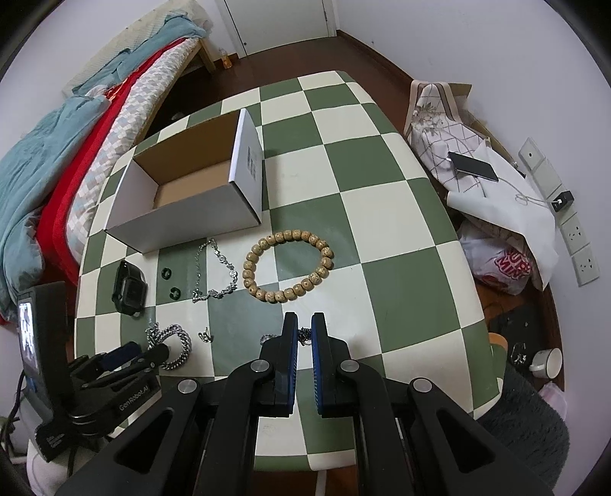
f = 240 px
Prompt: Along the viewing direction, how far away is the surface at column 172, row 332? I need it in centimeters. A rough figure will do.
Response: 21 centimeters

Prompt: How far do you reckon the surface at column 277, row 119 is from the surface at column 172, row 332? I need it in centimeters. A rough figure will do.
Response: 31 centimeters

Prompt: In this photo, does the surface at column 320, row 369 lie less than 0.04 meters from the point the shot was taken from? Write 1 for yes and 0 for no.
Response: 0

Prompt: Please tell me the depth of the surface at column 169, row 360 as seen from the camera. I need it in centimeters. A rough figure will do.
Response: 20 centimeters

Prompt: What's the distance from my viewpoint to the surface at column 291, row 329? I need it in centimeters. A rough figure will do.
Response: 10 centimeters

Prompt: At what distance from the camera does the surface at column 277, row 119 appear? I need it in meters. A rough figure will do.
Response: 0.30 meters

